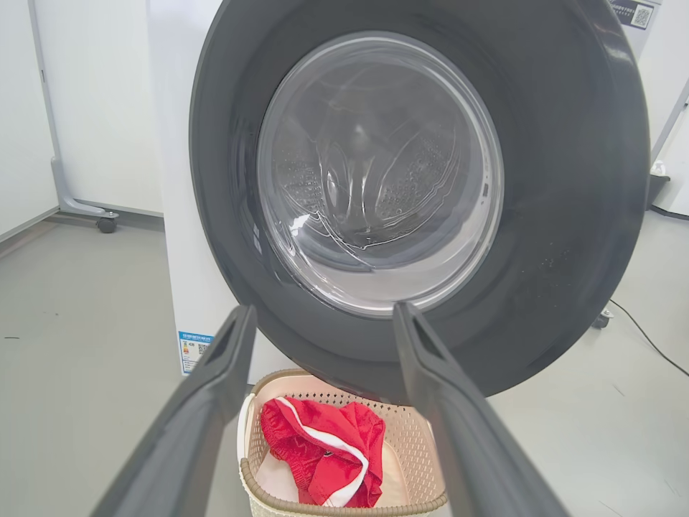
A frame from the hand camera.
* **distance from point x=33, y=159 to the castor at x=106, y=222:** 243 millimetres
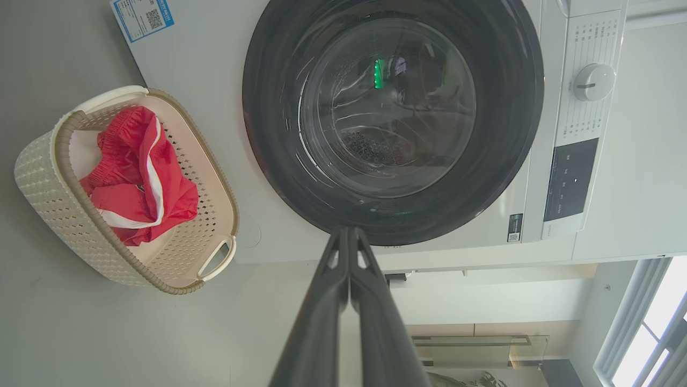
* **distance from point x=337, y=128 to point x=89, y=157:** 338 millimetres
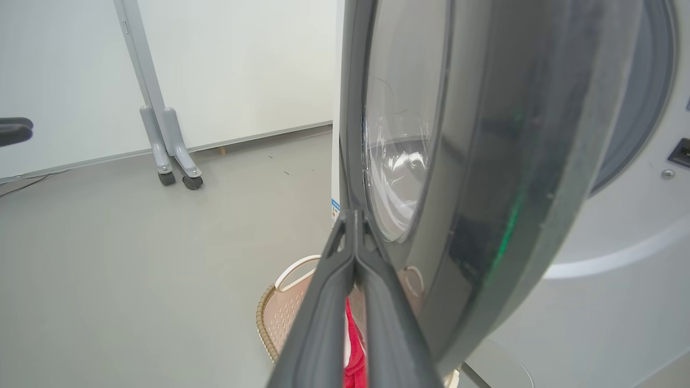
* **distance from the basket at x=280, y=318 to point x=209, y=304:** 152 millimetres
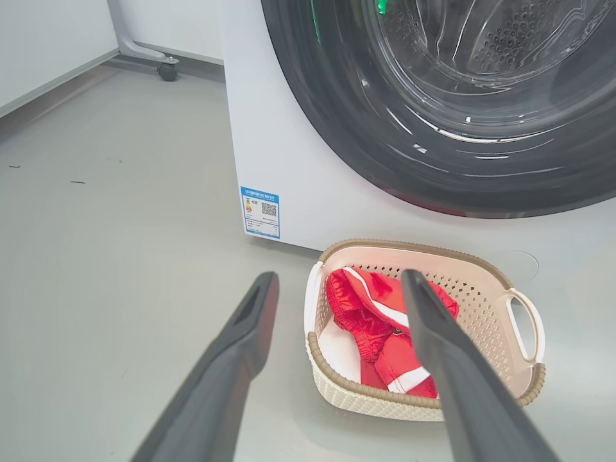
* **distance from point x=312, y=35 to point x=387, y=51:** 76 millimetres
